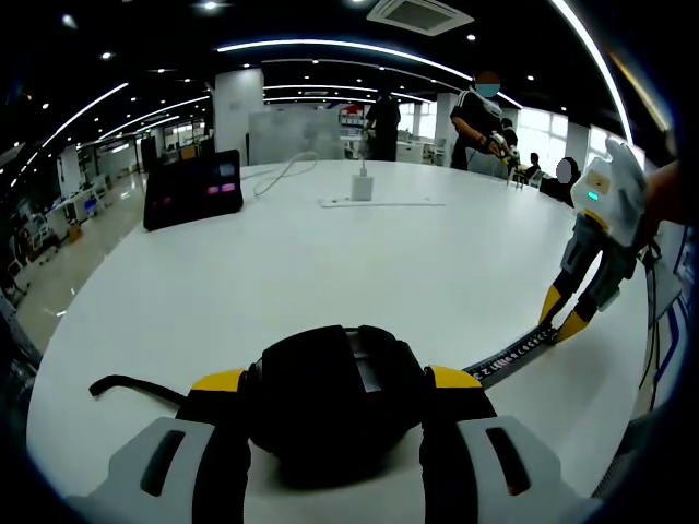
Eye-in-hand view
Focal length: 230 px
Tell me the distance from the camera to the point at (429, 198). Measure in metres.
0.558
Please determine how far apart the point at (193, 271) and the point at (188, 141) are. Measure in metres.
5.970
Taking 3 meters as the threshold, is the point at (188, 141) beyond it from the camera? Return a boolean.
True
Please compute the straight-line distance between the point at (177, 395) and the point at (383, 298). Measure in metres.
0.210
Taking depth into account, what's the distance between the point at (502, 227) and the point at (241, 313) (metres)?
0.541
Tell me the distance from the viewpoint to the point at (193, 271). Measure in metres.
0.261
